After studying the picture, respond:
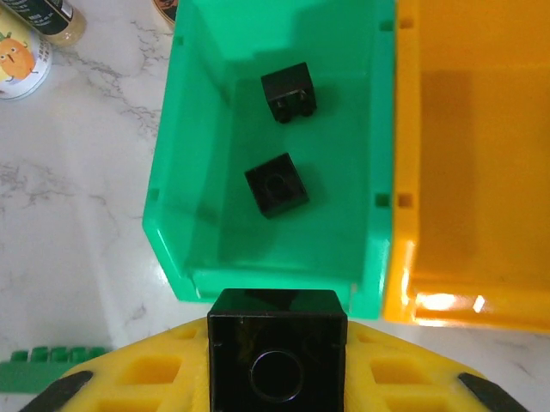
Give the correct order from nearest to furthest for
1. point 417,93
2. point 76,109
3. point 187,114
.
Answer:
point 417,93
point 187,114
point 76,109

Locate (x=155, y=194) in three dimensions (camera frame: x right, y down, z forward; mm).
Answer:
(-61, -7, 172)

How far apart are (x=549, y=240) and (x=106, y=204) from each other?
0.999ft

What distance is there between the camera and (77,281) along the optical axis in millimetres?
258

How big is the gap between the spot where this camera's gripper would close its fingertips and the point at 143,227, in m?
0.107

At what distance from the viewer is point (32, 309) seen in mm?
261

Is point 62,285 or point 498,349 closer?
point 498,349

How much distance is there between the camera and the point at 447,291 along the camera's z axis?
0.536ft

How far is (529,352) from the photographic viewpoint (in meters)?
0.192

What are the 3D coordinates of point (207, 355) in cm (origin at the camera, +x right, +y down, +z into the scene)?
(-1.6, 3.4, 7.8)

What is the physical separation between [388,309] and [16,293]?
0.280m

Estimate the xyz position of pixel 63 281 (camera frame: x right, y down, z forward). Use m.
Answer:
(-0.164, 0.057, 0.260)

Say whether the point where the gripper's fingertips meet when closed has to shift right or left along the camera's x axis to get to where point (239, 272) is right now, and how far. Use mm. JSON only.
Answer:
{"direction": "left", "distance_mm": 20}

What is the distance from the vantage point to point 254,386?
77mm

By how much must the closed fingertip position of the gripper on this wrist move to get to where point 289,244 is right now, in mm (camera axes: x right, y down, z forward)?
(9, -12, 136)

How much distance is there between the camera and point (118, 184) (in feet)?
0.880

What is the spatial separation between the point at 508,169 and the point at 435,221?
5.6 centimetres

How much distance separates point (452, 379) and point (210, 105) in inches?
7.84

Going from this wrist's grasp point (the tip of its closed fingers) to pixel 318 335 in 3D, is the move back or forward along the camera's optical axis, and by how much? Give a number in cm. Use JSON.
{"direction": "back", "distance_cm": 1.7}

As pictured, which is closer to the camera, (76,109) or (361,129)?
(361,129)

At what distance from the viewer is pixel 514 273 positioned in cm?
19.8

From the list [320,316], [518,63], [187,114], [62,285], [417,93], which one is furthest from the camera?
[62,285]

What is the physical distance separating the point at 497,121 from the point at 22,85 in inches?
14.94

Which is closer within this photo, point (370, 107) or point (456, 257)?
point (370, 107)

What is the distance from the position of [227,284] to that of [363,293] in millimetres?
75

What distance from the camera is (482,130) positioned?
0.715ft

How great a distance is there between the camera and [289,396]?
0.076 meters
